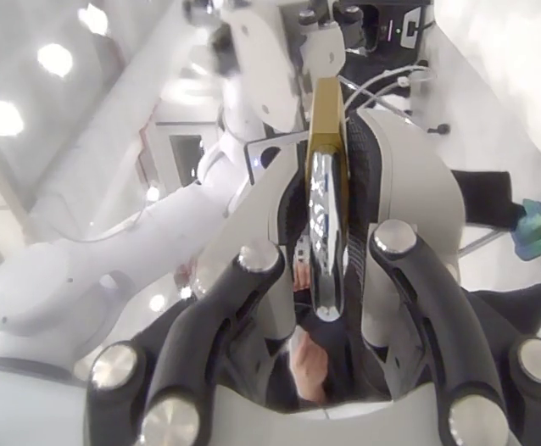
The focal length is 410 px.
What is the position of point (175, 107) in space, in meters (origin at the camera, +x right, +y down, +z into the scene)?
(-1.208, -1.445, 5.202)

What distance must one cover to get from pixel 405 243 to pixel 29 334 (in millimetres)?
486

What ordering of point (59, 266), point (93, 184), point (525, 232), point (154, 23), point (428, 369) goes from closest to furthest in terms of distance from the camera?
1. point (428, 369)
2. point (59, 266)
3. point (525, 232)
4. point (93, 184)
5. point (154, 23)

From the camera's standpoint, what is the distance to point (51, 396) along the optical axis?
38.7 centimetres

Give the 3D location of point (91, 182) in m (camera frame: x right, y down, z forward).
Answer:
(-1.950, -0.449, 4.767)

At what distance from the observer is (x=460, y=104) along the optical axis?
6.035 ft

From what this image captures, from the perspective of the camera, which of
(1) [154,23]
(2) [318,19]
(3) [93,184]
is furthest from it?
(1) [154,23]

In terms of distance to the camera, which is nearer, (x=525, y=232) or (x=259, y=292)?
(x=259, y=292)

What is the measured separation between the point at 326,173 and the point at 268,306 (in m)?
0.03

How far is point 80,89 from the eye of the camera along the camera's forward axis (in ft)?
15.63

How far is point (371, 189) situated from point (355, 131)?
18 mm

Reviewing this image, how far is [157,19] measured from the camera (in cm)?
529.7

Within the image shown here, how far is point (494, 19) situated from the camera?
0.29 m

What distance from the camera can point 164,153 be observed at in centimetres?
539.7

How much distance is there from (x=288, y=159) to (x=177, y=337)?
0.179 ft

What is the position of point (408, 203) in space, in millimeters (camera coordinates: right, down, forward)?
(35, -5, 101)

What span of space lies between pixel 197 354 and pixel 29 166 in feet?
16.50

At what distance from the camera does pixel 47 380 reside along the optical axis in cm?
41.4

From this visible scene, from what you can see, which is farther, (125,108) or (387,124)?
(125,108)

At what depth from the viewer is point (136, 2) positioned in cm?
498.6

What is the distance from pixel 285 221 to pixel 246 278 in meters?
0.02

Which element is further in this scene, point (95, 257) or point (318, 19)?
point (95, 257)

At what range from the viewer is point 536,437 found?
6.2cm
